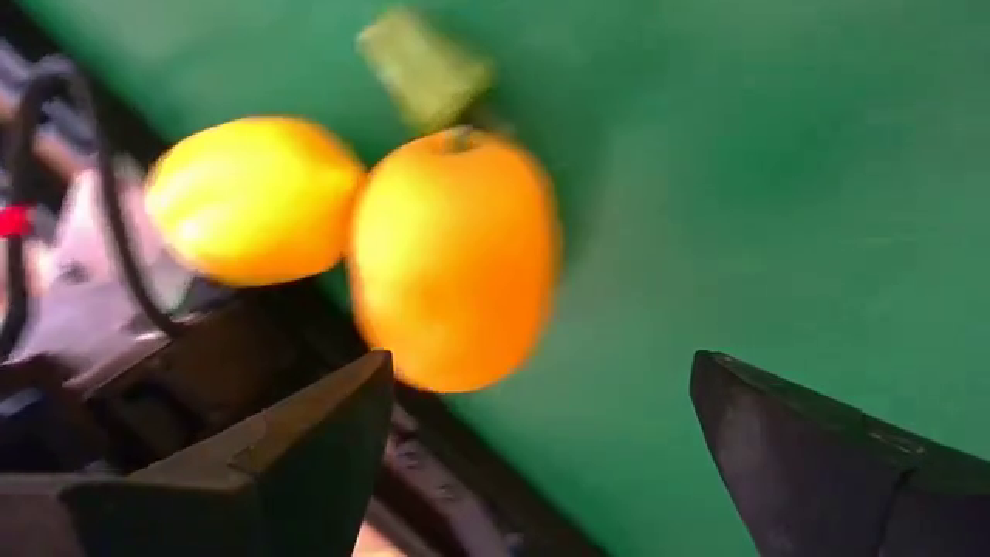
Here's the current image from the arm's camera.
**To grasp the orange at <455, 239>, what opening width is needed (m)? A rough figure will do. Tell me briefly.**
Roughly 0.06 metres.

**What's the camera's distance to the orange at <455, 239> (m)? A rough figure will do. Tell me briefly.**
Roughly 0.12 metres from the viewpoint.

